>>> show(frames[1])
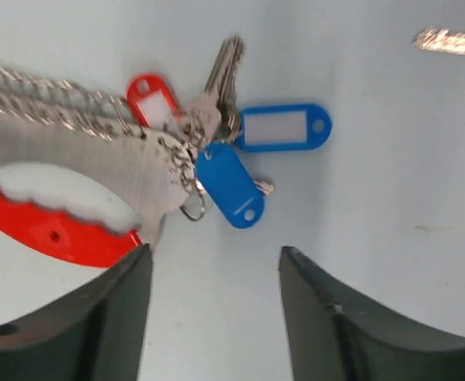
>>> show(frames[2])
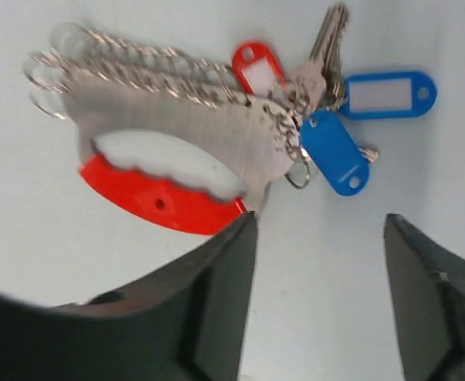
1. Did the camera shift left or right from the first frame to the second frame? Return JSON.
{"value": "left"}
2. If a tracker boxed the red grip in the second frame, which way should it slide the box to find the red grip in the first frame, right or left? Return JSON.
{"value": "left"}
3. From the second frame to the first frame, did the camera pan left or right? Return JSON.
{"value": "right"}
